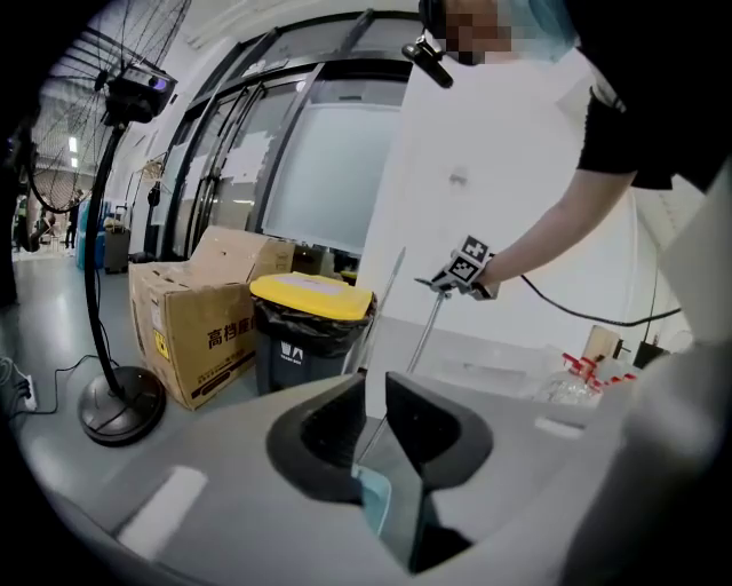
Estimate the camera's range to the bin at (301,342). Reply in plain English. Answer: That's 48.1 centimetres.
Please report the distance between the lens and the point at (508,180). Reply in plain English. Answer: Depth: 66.7 centimetres.
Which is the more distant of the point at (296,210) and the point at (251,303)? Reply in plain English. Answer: The point at (296,210) is more distant.
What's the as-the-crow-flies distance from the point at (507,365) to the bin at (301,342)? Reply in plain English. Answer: 80.6 centimetres
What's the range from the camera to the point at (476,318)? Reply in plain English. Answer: Estimated at 77.3 centimetres.
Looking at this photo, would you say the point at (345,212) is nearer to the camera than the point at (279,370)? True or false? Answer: false
